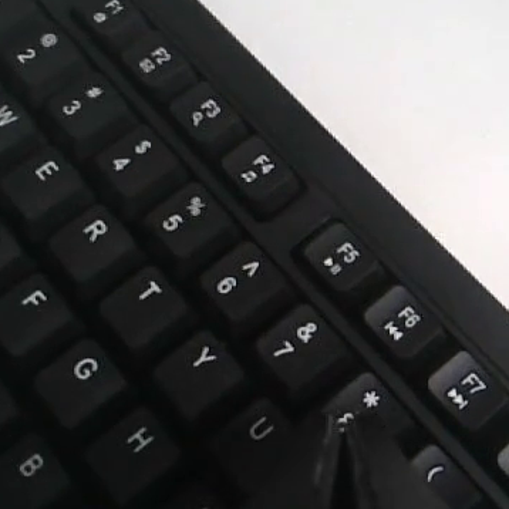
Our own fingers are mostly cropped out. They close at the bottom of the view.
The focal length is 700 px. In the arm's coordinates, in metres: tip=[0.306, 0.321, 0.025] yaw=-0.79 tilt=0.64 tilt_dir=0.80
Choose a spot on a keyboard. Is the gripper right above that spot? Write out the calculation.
Keyboard: at (50, 277)
Going straight down, the gripper lands at: (339, 502)
Error right in the picture ≈ -0.062 m
Error up in the picture ≈ 0.046 m
Picture right, in the arm's axes = (cos(yaw), sin(yaw)) = (cos(-0.79), sin(-0.79)) = (0.704, -0.710)
Picture up, in the arm's axes = (-sin(yaw), cos(yaw)) = (0.710, 0.704)
Move = error right · picture right + error up · picture up = -0.062 · (0.704, -0.710) + 0.046 · (0.710, 0.704) = (-0.011, 0.076) m
Target = tip + move = (0.306, 0.321) + (-0.011, 0.076) = (0.295, 0.397) m
Length of the move = √((-0.011)² + 0.076²) = 0.077 m
Lined up (within 0.02 m)? 0.077 ≥ 0.02, so no
